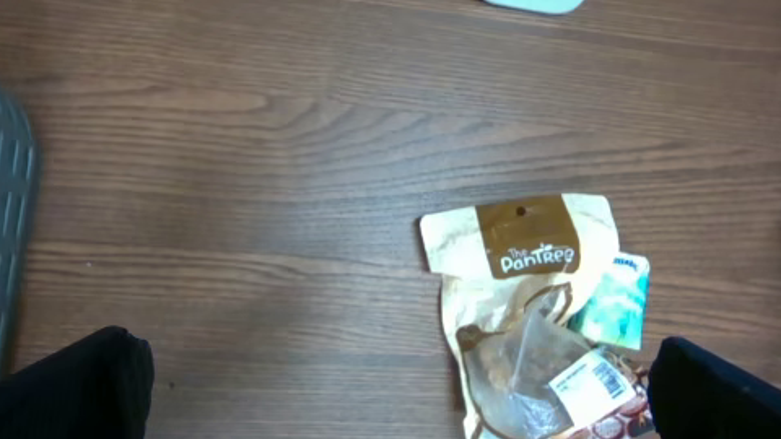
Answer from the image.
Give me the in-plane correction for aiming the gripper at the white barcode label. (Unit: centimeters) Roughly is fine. Right 14 centimetres / down 22 centimetres
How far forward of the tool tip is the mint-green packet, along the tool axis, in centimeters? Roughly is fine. Roughly 25 centimetres
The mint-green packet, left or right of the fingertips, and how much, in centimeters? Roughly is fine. Right 17 centimetres
